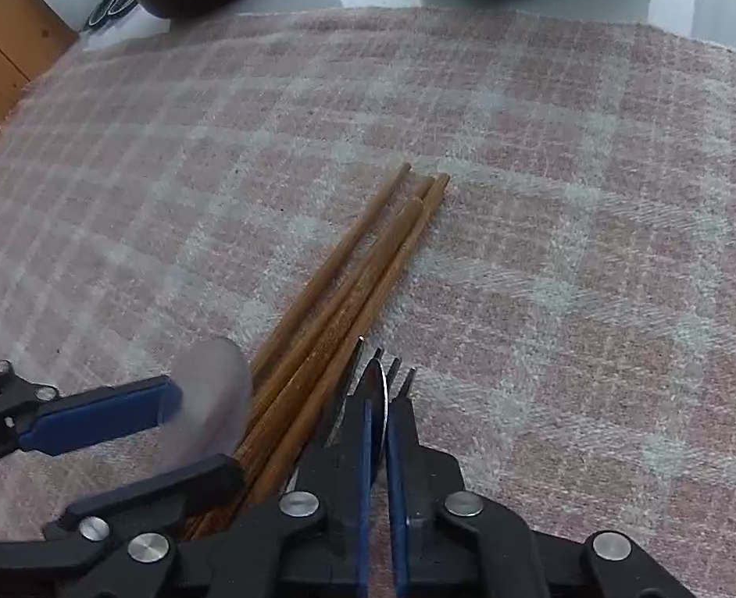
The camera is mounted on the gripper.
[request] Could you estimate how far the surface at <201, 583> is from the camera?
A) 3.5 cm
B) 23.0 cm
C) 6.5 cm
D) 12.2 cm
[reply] C) 6.5 cm
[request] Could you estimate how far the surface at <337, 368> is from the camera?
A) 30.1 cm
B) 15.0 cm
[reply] B) 15.0 cm
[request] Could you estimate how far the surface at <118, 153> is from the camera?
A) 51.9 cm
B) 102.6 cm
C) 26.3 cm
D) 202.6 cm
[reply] C) 26.3 cm
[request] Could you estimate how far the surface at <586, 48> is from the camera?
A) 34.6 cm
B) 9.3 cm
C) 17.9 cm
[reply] C) 17.9 cm
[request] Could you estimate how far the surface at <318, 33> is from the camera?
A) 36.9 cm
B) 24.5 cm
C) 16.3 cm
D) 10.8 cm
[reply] B) 24.5 cm
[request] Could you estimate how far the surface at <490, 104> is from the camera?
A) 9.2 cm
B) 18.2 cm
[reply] B) 18.2 cm
